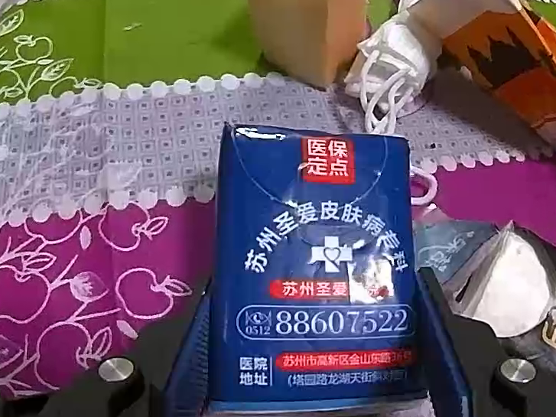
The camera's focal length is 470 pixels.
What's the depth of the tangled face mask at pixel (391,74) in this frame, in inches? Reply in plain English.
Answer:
The z-distance from the camera to the tangled face mask at pixel (391,74) is 6.5 in.
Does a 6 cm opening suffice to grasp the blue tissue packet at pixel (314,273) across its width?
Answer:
yes
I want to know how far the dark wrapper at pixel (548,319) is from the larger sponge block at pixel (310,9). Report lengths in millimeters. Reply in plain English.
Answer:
The real-world distance between the dark wrapper at pixel (548,319) and the larger sponge block at pixel (310,9) is approximately 124 mm.
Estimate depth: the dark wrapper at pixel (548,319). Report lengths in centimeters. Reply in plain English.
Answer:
From where the picture was taken, the dark wrapper at pixel (548,319) is about 12.0 cm away.
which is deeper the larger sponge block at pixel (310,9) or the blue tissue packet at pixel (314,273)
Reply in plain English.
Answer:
As for the larger sponge block at pixel (310,9) and the blue tissue packet at pixel (314,273), the farther away is the larger sponge block.
